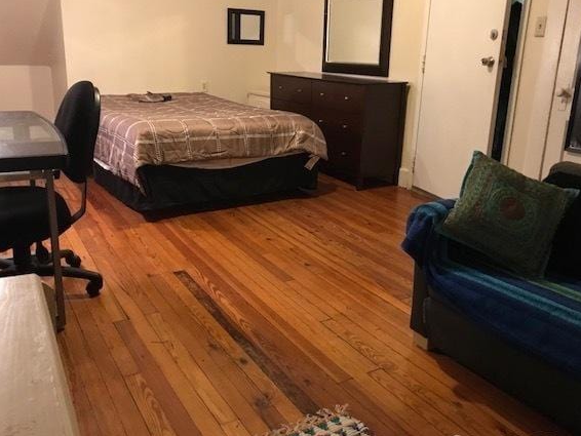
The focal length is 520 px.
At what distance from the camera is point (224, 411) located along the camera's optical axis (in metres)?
1.75

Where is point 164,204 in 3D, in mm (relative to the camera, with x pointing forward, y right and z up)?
(3600, -866, 93)

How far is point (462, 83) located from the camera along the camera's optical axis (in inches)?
150

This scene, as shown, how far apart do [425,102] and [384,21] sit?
2.87 ft

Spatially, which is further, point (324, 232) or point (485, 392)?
point (324, 232)

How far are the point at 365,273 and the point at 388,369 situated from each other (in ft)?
2.92

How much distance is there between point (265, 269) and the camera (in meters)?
2.87

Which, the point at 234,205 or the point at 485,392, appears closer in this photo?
the point at 485,392

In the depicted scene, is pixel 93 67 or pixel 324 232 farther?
pixel 93 67

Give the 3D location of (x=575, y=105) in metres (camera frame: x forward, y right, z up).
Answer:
(2.97, 1.63, 0.65)

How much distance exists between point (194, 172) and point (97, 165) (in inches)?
46.2

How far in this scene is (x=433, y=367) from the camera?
2.03 m

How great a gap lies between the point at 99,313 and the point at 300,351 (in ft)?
3.06

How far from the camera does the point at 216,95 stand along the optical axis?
613 centimetres

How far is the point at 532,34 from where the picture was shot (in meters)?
3.27

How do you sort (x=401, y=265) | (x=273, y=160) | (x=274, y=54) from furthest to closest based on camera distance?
(x=274, y=54), (x=273, y=160), (x=401, y=265)

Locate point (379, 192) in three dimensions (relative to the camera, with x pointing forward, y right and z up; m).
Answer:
(4.42, 0.75, 0.22)

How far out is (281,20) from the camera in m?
6.21

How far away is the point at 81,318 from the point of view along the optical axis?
2299mm

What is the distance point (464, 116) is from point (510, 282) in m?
2.34

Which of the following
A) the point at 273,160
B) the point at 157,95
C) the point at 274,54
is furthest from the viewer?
the point at 274,54

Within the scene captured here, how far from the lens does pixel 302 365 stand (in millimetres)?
2017

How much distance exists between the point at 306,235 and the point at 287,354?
4.56 feet
